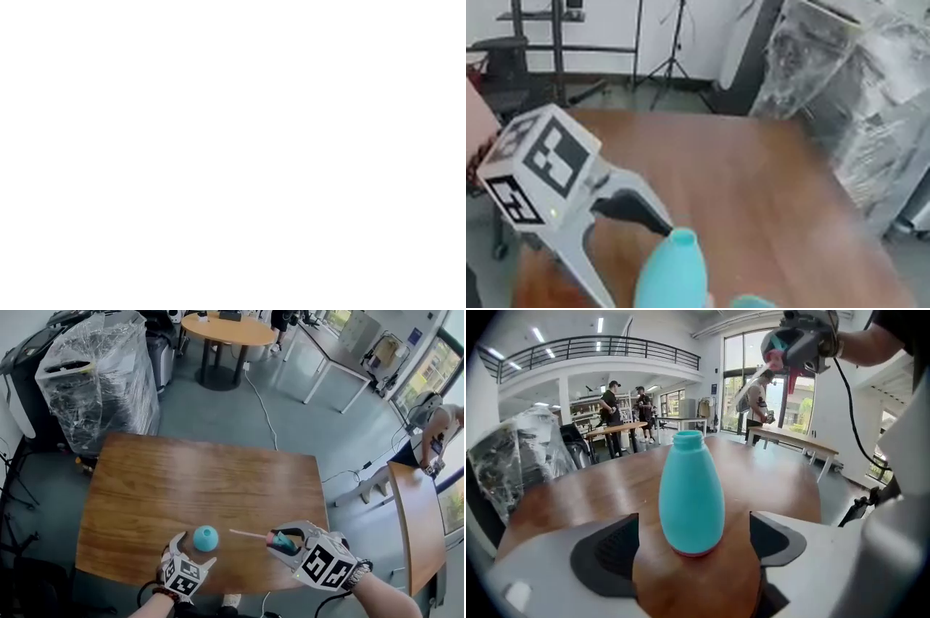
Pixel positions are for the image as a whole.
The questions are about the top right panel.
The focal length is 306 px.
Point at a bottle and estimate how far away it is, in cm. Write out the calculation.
Location: (667, 284)
Opposite edges: (636, 283), (706, 283)
Size in pixels = 706 − 636 = 70 px
True size ≈ 7.1 cm
Depth = focal length × true size ÷ size in pixels = 306 × 7.1 ÷ 70 = 31.0 cm
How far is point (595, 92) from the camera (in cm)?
181.2
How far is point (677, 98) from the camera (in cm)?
200.3
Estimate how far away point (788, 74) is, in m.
0.97
